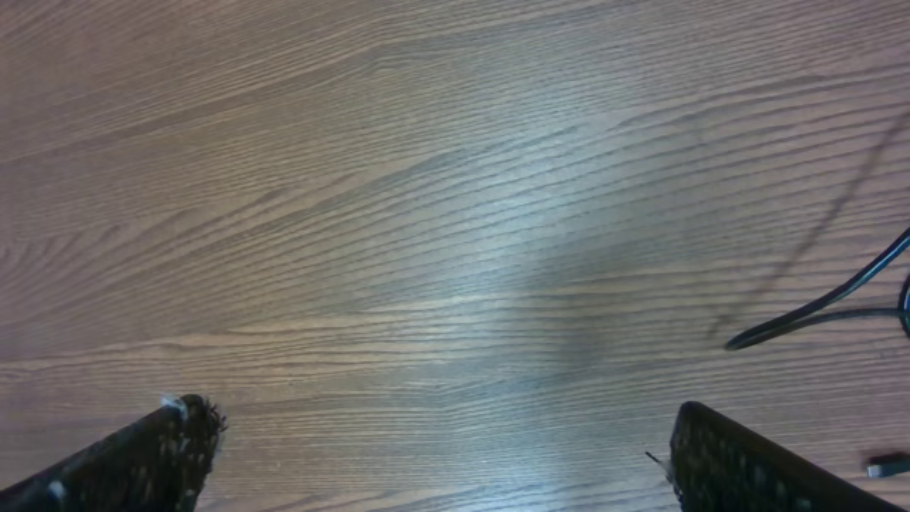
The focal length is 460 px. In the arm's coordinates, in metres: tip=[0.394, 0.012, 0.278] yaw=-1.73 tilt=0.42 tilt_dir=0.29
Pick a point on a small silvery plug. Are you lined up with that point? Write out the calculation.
Small silvery plug: pixel (885, 465)
Where the gripper would land: (520, 278)
Gap right in the picture ≈ 0.256 m
Gap up in the picture ≈ -0.125 m
Picture right, in the arm's axes = (cos(yaw), sin(yaw)) = (cos(-1.73), sin(-1.73)) = (-0.159, -0.987)
Picture up, in the arm's axes = (-sin(yaw), cos(yaw)) = (0.987, -0.159)
Move = gap right · picture right + gap up · picture up = 0.256 · (-0.159, -0.987) + (-0.125) · (0.987, -0.159) = (-0.164, -0.233) m
Goal = tip + move = (0.394, 0.012) + (-0.164, -0.233) = (0.230, -0.221) m
Distance to move = √((-0.164)² + (-0.233)²) = 0.285 m
Lined up (within 0.02 m)? 0.285 ≥ 0.02, so no
